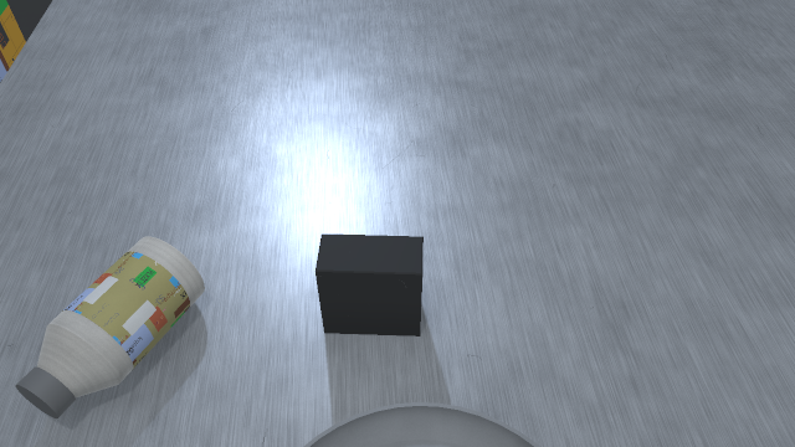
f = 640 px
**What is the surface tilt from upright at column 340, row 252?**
90°

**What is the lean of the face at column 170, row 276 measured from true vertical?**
43°

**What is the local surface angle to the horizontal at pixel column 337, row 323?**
90°

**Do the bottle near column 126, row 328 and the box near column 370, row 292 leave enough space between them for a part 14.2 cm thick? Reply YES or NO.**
NO

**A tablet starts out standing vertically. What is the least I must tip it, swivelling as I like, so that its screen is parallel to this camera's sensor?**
46°

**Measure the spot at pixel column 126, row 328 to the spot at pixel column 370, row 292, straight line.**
14.7 cm

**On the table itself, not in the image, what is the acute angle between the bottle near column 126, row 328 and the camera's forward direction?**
28°

